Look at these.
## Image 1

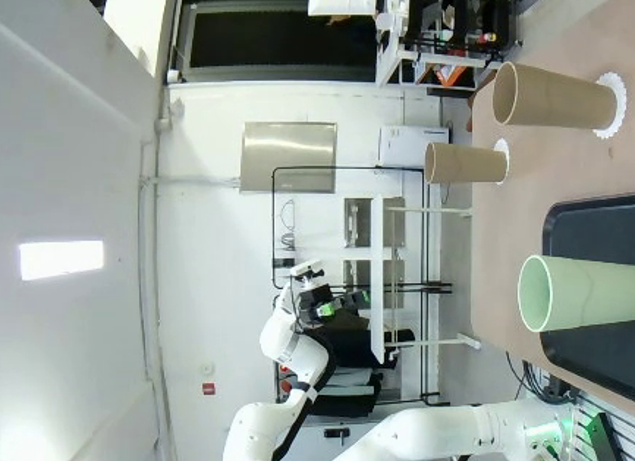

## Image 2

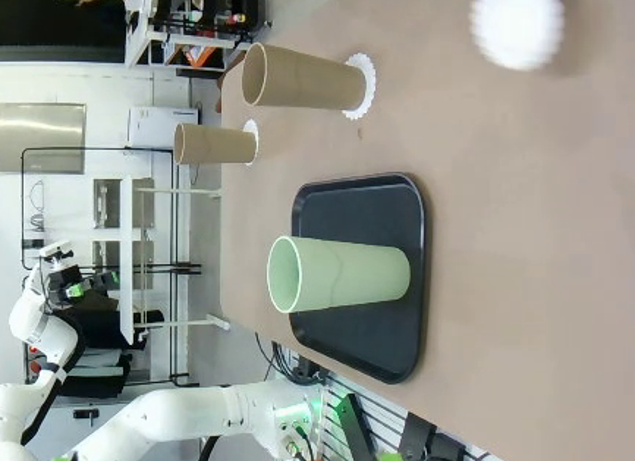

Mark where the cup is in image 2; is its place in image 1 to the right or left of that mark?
right

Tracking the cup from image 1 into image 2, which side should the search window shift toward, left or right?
left

